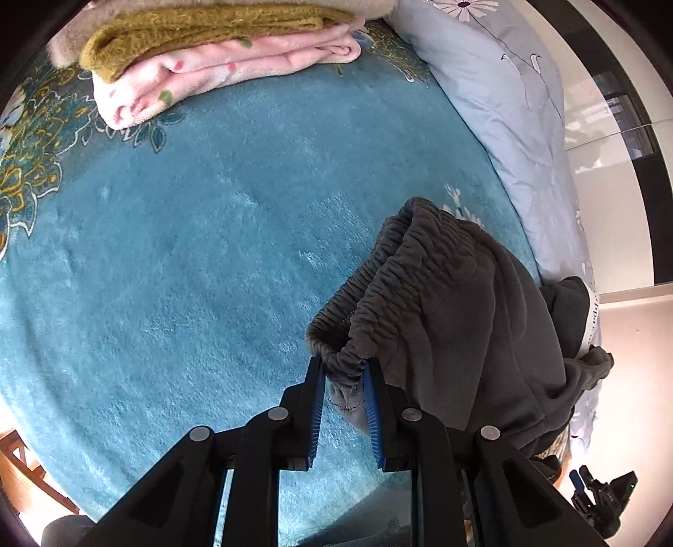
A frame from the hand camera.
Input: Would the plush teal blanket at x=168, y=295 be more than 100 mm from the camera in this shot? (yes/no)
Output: Yes.
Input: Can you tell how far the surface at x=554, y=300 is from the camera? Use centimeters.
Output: Maybe 36.6 cm.
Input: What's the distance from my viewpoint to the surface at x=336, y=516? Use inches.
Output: It's roughly 6.9 in from the lens.
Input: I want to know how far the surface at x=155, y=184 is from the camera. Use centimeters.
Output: Around 14.0 cm.
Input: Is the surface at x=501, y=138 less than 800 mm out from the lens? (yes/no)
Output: Yes.
